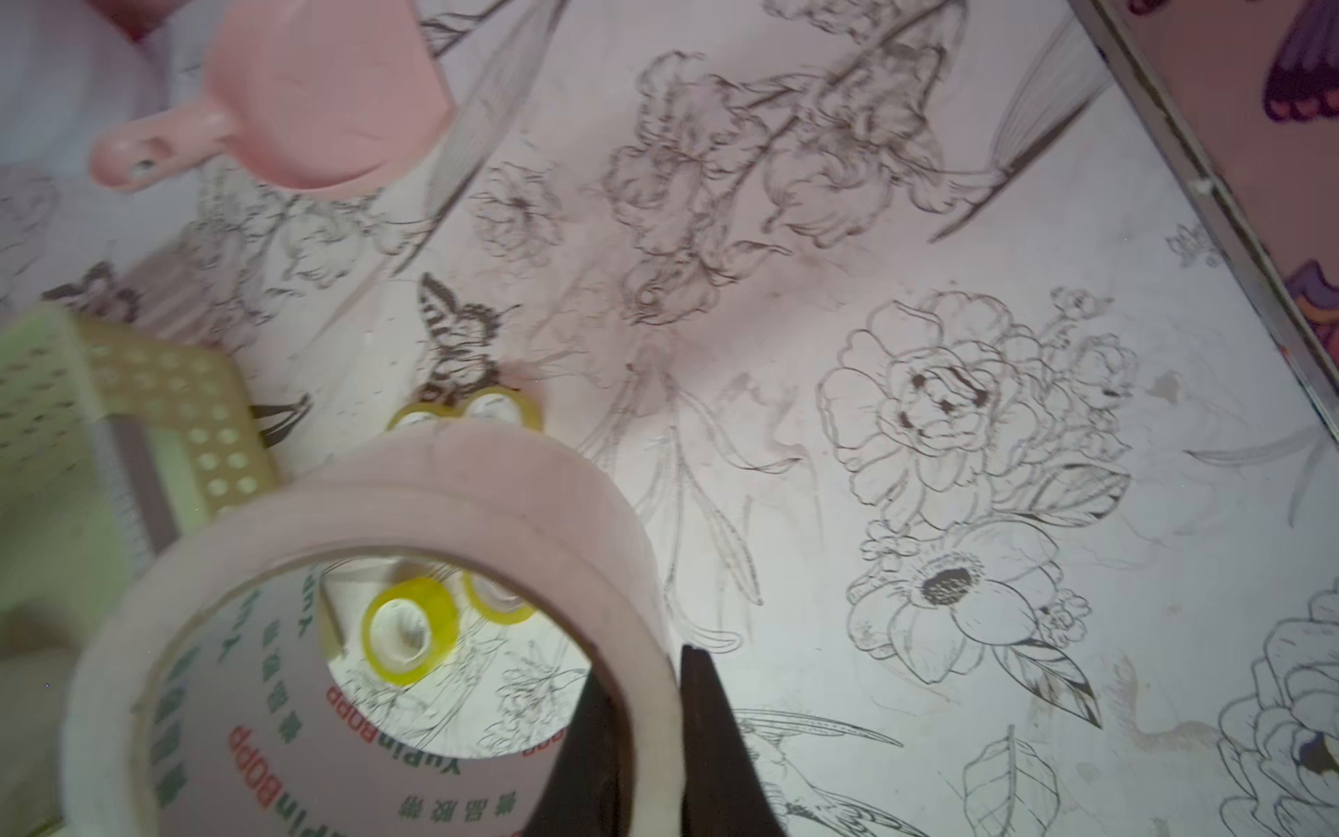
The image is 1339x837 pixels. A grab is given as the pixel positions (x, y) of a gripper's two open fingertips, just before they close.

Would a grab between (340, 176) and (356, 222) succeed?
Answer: Yes

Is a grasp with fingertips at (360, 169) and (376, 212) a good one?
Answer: Yes

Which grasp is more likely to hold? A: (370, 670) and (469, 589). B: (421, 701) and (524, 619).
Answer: A

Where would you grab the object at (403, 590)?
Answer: [[392, 565], [443, 689]]

